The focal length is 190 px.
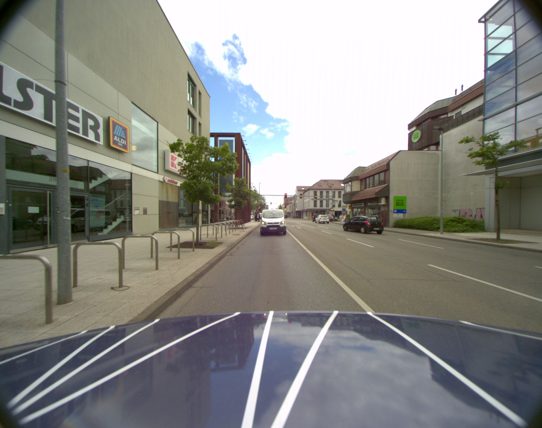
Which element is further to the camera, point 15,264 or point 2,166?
point 2,166

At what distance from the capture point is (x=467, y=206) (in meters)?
19.3

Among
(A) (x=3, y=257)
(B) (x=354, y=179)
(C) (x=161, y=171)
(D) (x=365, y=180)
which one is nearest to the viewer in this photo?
(A) (x=3, y=257)

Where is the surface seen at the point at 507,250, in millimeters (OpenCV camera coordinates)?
(10749, 1542, 8684)

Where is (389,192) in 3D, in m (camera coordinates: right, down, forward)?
(13.66, -2.75, 22.19)

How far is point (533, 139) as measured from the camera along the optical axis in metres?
13.6

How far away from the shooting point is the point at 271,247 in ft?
31.6

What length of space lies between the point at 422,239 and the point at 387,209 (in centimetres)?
1183

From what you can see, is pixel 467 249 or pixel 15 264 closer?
pixel 15 264

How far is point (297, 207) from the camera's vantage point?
79.0m

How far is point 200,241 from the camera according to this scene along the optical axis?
10295mm

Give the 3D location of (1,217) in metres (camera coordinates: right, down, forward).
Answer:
(-8.26, 0.05, 5.80)

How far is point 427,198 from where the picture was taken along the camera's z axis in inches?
872

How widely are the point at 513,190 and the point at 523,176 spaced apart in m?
1.07

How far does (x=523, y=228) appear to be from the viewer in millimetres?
13340

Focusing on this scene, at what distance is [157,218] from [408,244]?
1572 cm

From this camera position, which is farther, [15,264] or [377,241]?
[377,241]

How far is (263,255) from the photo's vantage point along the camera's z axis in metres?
7.83

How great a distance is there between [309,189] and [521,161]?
55417mm

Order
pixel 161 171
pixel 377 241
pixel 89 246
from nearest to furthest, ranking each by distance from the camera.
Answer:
pixel 89 246, pixel 377 241, pixel 161 171

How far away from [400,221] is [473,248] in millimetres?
13181

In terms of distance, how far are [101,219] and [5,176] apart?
1316 cm

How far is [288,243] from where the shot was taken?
1007 cm
